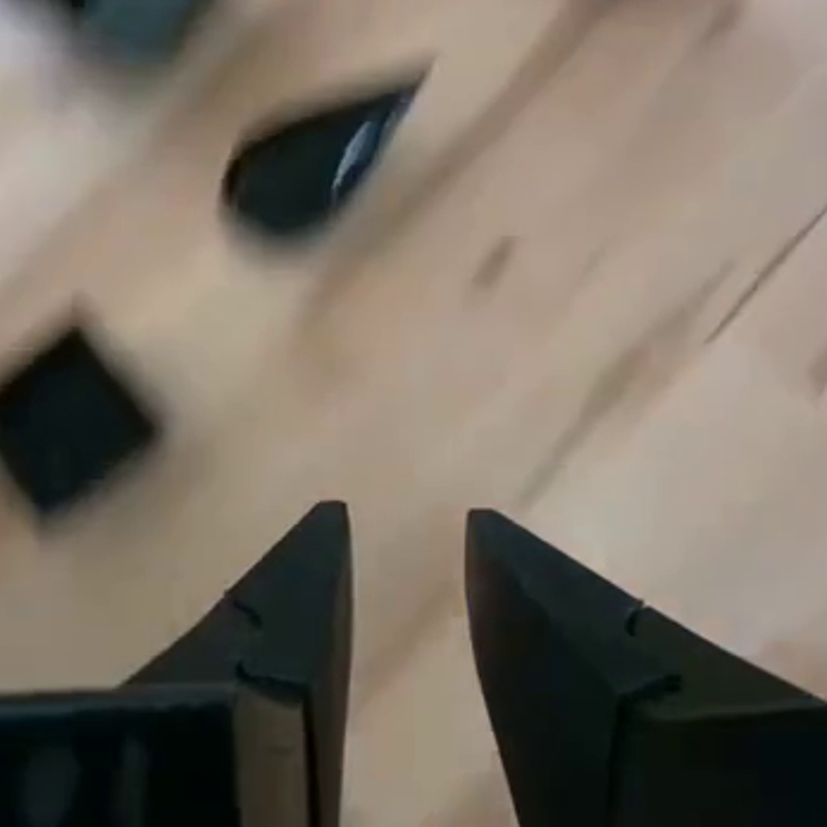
does the tool need to go right to center on the small square dark plate located at (65, 423) Nope
Given the gripper's current pointing direction, how far ahead of the fingertips is the small square dark plate located at (65, 423), in metres? 0.18 m
